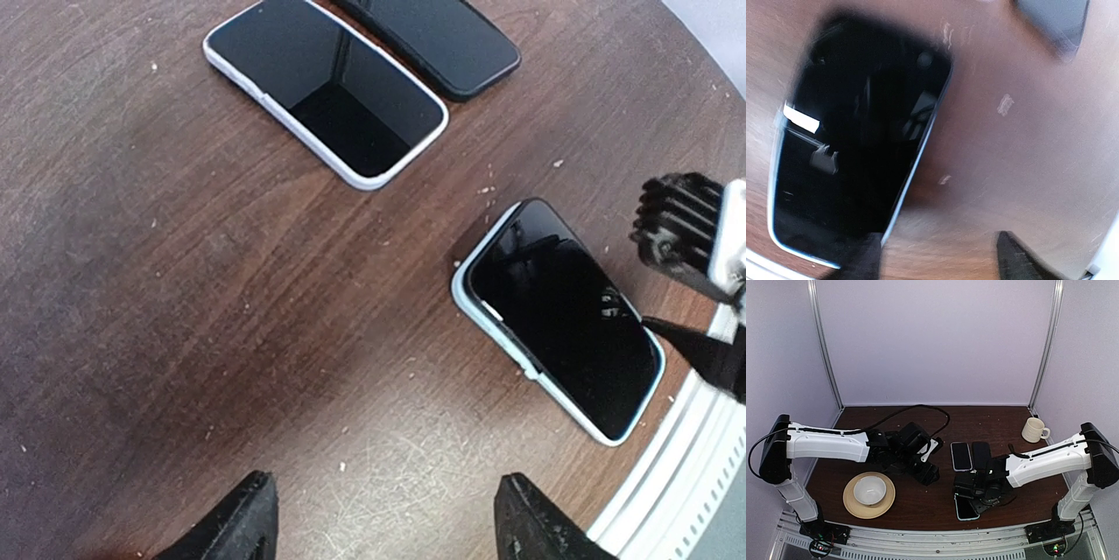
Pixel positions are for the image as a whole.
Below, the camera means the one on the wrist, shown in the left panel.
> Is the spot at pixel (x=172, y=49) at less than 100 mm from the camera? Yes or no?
No
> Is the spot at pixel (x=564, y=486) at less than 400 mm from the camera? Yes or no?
Yes
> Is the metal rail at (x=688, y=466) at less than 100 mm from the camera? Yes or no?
No
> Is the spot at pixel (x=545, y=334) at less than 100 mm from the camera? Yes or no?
No
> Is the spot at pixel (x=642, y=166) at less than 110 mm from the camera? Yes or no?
No
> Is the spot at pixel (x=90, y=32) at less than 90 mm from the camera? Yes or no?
No
